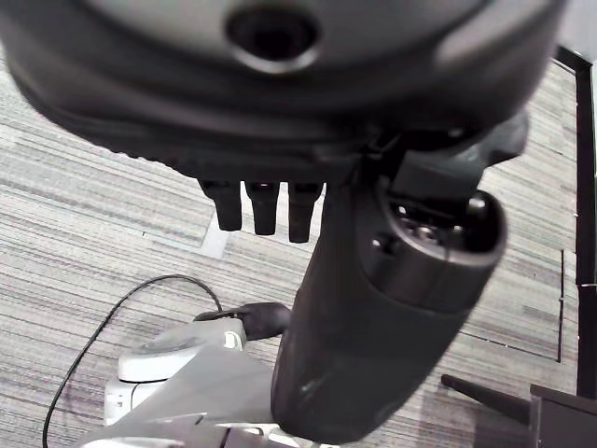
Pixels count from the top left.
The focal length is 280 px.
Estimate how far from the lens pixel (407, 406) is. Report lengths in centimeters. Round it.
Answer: 66 centimeters
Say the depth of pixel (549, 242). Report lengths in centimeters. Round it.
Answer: 85 centimeters
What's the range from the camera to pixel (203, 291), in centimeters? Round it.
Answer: 60 centimeters
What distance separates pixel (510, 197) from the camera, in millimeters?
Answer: 850 millimeters
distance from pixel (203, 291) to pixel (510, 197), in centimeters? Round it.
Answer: 93 centimeters
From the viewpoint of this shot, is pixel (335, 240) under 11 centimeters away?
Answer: yes
